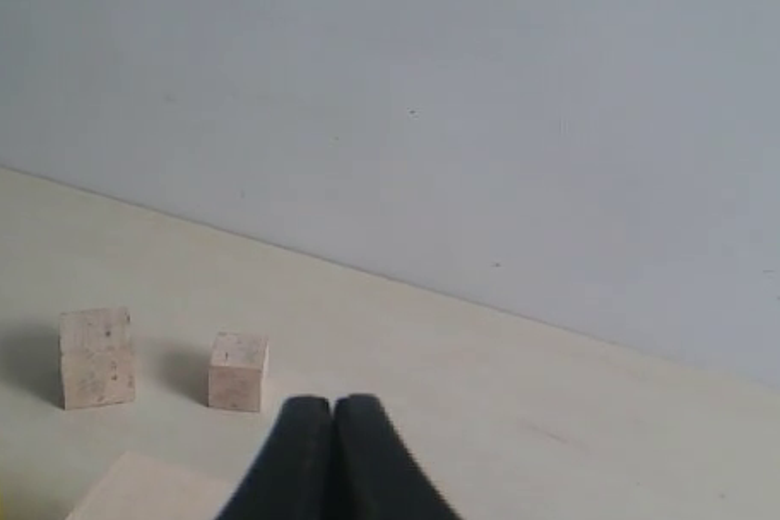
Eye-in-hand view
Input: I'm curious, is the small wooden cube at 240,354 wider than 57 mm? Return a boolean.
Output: false
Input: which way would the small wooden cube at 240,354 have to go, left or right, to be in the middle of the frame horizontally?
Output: right
